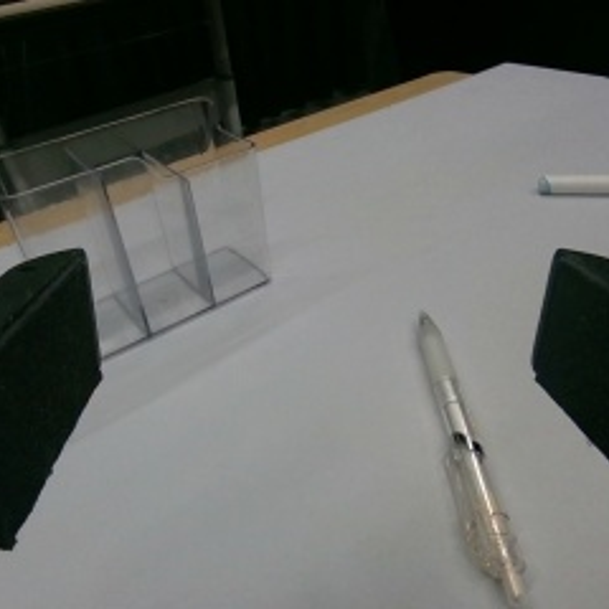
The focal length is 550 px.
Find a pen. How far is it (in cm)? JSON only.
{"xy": [485, 523], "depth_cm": 19.6}
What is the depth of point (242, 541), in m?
0.20
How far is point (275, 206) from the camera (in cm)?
42.7
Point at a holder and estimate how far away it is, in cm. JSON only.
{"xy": [135, 191], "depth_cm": 26.8}
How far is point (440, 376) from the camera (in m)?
0.25
